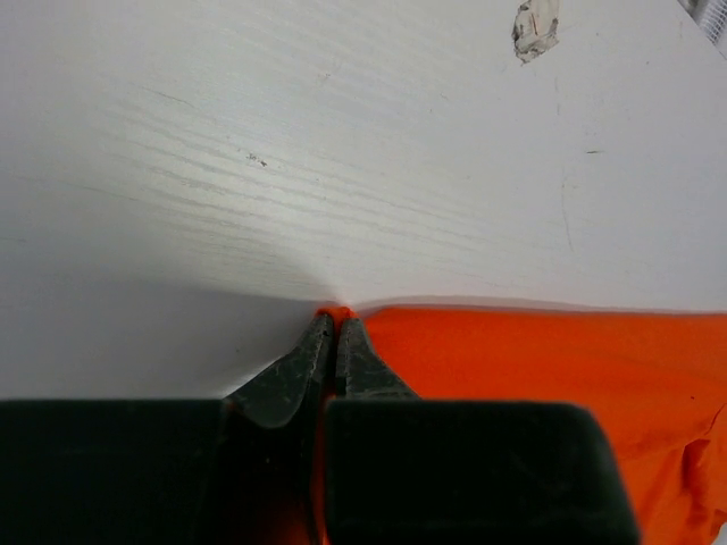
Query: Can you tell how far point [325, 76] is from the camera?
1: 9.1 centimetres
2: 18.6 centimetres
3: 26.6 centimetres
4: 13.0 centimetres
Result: 4: 13.0 centimetres
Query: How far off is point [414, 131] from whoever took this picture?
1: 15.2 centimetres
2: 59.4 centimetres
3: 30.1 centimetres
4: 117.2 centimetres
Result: 1: 15.2 centimetres
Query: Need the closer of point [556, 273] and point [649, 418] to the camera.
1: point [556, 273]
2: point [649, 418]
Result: 1: point [556, 273]
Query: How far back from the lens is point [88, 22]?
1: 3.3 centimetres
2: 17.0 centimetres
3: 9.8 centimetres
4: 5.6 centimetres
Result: 3: 9.8 centimetres
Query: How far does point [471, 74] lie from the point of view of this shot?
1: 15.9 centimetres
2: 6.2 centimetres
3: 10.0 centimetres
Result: 1: 15.9 centimetres
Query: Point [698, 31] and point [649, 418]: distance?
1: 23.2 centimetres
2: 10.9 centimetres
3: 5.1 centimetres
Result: 1: 23.2 centimetres
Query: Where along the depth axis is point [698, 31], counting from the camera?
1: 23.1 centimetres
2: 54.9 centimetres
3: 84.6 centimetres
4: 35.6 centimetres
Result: 1: 23.1 centimetres
